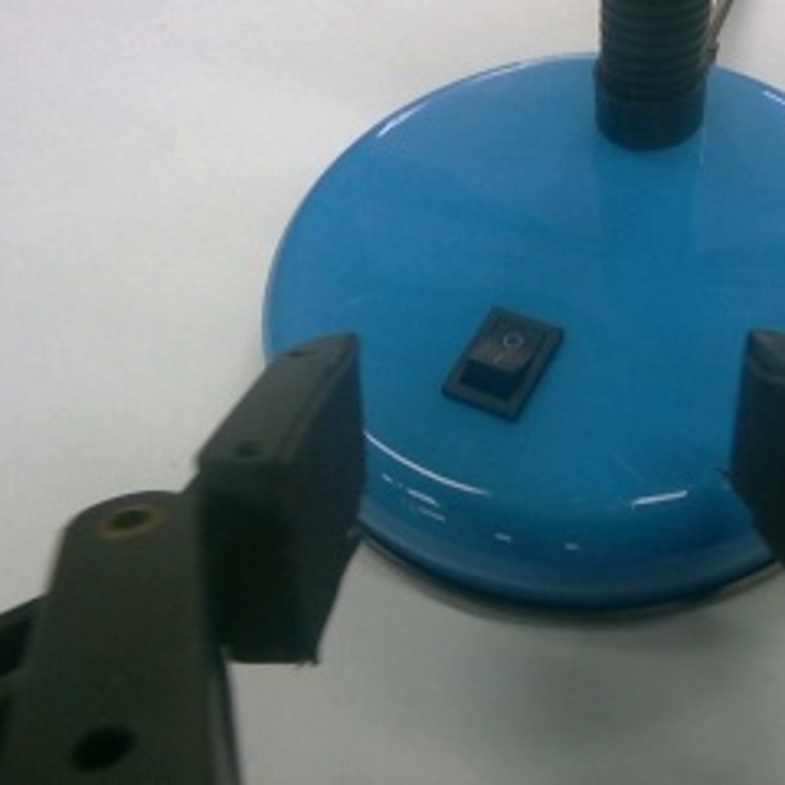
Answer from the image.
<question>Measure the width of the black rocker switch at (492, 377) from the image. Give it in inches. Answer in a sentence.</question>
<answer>My estimate is 0.6 inches.</answer>
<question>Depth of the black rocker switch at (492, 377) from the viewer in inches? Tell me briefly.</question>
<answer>Maybe 5.1 inches.</answer>
